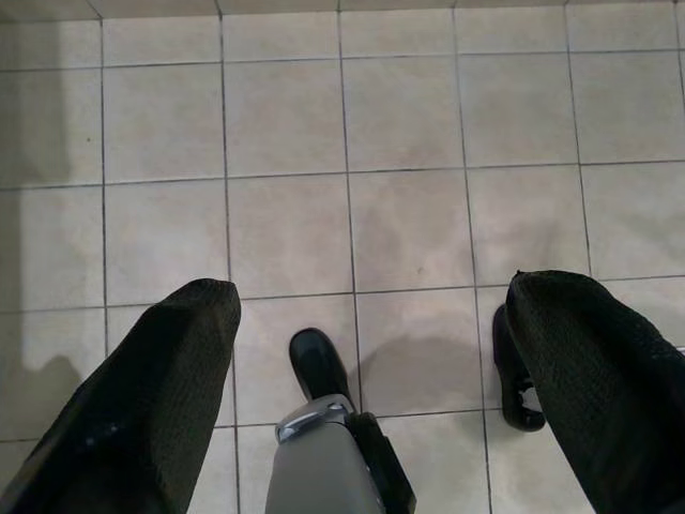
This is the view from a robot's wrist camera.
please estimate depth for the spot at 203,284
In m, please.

Somewhere near 0.094 m.

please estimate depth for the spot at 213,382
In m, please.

Somewhere near 0.083 m.

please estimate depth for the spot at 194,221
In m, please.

Somewhere near 0.678 m.

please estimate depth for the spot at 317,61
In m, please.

Somewhere near 0.702 m.

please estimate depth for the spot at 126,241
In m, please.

Somewhere near 0.673 m.

